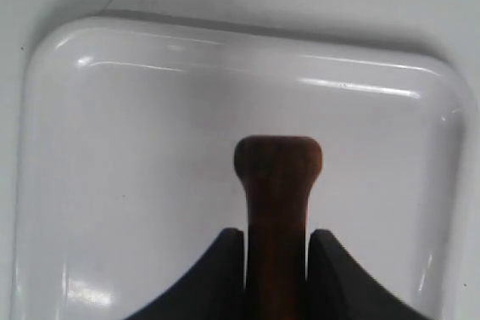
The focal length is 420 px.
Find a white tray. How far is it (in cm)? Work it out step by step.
Pixel: (69, 72)
Edges: (18, 199), (452, 215)
Apparent size = sqrt((452 - 18)^2 + (215 - 199)^2) = 434 px
Actual size: about 20.4 cm
Depth = focal length * actual size / apparent size = 420 * 20.4 / 434 = 19.7 cm
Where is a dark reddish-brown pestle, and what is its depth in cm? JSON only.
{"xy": [276, 224], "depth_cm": 10.4}
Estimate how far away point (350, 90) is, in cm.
19.4
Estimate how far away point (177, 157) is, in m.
0.196
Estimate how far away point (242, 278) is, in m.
0.087
